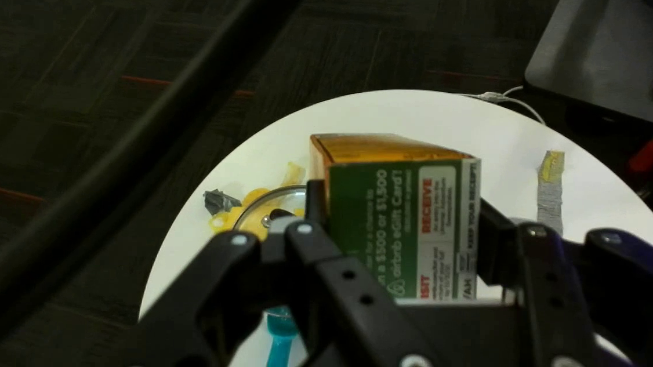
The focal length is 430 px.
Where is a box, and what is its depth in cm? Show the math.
Location: (400, 180)
Edges: (329, 217), (478, 217)
Span in the image = 478 - 329 = 149 px
Physical span: about 4.8 cm
Depth = focal length * physical span / span in the image = 430 * 4.8 / 149 = 13.9 cm
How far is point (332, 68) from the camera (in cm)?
165.2
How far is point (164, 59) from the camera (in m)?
1.840
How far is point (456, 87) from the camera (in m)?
1.510
